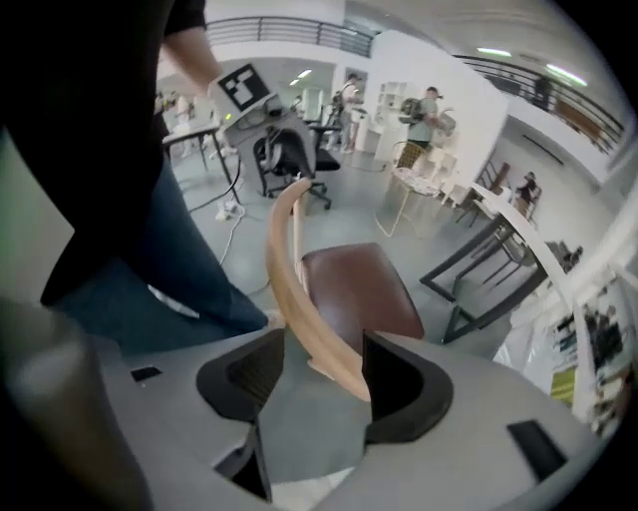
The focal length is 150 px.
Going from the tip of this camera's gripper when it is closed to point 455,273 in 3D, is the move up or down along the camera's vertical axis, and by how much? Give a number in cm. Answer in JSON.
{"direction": "down", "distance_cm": 11.3}

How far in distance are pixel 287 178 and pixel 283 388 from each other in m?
1.817

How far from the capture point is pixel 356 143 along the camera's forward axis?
3483mm

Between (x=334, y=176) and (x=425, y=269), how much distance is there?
165.0 cm

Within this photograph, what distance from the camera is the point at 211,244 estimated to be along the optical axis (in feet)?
3.205

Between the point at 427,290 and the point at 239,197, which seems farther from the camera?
the point at 239,197

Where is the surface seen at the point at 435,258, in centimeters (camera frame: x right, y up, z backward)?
(106.1, -2.9, -118.4)

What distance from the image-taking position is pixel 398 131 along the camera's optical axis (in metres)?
2.456

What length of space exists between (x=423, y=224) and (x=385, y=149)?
244.6 centimetres

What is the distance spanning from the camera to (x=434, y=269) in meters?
0.880

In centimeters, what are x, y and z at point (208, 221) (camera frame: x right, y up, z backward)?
(-95.7, 30.1, -111.0)

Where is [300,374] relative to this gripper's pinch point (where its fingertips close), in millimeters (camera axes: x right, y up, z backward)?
(-88, -537, -523)

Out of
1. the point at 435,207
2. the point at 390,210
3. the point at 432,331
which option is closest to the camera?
the point at 432,331

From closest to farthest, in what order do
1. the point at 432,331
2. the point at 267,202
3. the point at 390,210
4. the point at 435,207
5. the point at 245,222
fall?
the point at 432,331
the point at 245,222
the point at 267,202
the point at 390,210
the point at 435,207

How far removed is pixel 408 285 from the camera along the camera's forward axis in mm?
983

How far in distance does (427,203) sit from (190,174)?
3.575 metres

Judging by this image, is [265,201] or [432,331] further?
[265,201]

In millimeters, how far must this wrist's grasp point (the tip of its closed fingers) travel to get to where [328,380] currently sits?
776

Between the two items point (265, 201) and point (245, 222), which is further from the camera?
point (265, 201)

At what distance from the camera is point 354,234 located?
1.239m

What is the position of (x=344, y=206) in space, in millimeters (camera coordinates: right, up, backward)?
(254, 511, -1488)

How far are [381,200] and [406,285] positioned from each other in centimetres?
114.7

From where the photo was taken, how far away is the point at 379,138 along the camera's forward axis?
3106 mm

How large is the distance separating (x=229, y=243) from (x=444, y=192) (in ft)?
10.589

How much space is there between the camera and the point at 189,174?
169.3 centimetres

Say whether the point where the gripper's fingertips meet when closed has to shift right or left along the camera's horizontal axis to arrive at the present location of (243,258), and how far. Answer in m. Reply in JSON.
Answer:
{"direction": "left", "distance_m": 0.504}

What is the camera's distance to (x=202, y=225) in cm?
107.8
